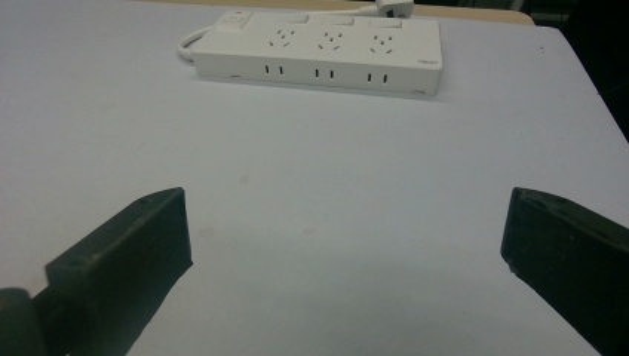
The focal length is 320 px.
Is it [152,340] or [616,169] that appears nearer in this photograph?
[152,340]

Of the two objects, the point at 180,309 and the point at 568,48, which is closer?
the point at 180,309

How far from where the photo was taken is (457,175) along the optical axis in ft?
0.67

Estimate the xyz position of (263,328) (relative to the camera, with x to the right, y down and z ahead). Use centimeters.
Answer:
(-2.3, 6.9, 14.8)

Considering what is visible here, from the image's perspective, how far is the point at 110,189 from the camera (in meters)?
0.21

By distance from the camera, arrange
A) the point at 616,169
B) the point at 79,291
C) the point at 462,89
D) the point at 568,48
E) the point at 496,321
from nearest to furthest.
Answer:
the point at 79,291, the point at 496,321, the point at 616,169, the point at 462,89, the point at 568,48

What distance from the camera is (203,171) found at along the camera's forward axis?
215 mm

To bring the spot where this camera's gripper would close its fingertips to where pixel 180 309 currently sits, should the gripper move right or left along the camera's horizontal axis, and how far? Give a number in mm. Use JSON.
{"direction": "left", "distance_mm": 73}

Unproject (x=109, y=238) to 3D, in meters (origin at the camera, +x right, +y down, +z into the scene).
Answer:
(-0.041, 0.012, 0.064)

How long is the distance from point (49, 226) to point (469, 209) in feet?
0.81

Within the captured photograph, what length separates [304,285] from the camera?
16.1cm

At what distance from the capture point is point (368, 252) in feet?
0.56

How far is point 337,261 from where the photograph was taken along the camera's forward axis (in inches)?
6.63

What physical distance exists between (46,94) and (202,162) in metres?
0.19

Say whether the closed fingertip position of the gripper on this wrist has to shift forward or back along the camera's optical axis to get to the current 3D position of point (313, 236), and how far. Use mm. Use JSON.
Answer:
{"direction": "forward", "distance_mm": 66}

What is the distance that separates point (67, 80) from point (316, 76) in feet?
0.78

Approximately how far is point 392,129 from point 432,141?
2.9 centimetres

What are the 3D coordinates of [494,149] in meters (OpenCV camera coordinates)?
(0.123, -0.019, 0.219)

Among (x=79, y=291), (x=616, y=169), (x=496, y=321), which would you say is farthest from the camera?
(x=616, y=169)

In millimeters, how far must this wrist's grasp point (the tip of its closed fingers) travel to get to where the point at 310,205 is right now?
82

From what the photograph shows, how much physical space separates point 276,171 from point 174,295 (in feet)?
0.31

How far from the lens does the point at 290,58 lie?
0.869 ft

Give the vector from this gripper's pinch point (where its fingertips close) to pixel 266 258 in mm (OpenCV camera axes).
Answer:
(-34, 37, 58)

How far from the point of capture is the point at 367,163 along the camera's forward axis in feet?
0.70

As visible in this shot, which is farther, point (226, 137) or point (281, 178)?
point (226, 137)

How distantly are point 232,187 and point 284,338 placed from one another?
97 mm

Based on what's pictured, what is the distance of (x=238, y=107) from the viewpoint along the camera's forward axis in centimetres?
26.1
